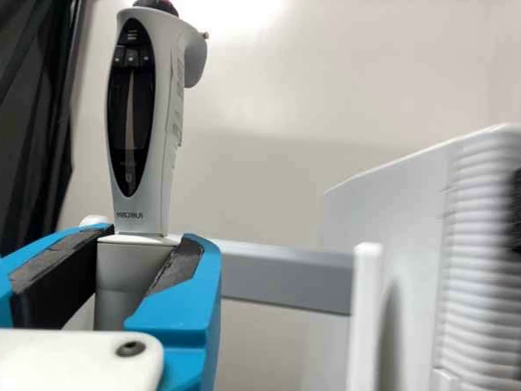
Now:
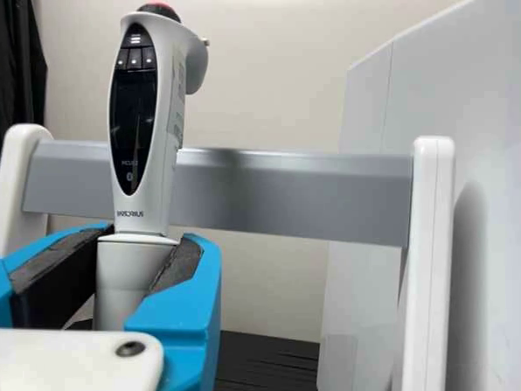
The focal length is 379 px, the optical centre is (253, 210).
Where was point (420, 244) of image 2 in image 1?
[360, 312]
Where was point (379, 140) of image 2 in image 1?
[344, 247]
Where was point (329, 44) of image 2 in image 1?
[311, 171]
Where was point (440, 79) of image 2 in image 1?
[378, 209]
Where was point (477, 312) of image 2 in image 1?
[402, 367]
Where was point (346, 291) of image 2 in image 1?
[319, 374]
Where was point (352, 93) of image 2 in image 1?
[326, 211]
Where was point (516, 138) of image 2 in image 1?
[415, 248]
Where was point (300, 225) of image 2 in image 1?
[282, 296]
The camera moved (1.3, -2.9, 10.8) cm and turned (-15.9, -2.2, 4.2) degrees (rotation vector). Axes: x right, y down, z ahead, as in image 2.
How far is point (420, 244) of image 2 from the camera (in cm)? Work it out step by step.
Same point in image 1: (360, 312)
Lens distortion: small
With the camera's turn undone = (360, 312) rotated by (15.9, 2.2, -4.2) degrees = (376, 197)
Parallax in y = 197 - 244 = -47 px
Pixels from centre = 197 - 210 = -13 px
Depth = (focal length · move down - pixels from centre · move ahead) / parallax = (379 · (-2.9) - (-13) · 10.8) / (-47) = (-1099.1 - (-140.4)) / (-47) = -958.7 / (-47) = 20.4 cm
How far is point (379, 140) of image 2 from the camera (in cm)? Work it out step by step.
Same point in image 1: (344, 247)
Lens distortion: small
With the camera's turn undone = (344, 247) rotated by (15.9, 2.2, -4.2) degrees = (360, 133)
Parallax in x = 360 - 379 = -19 px
Pixels from centre = 360 - 253 = 107 px
Depth = (focal length · move right - pixels from centre · move ahead) / parallax = (379 · 1.3 - 107 · 10.8) / (-19) = (492.7 - 1155.6) / (-19) = -662.9 / (-19) = 34.9 cm
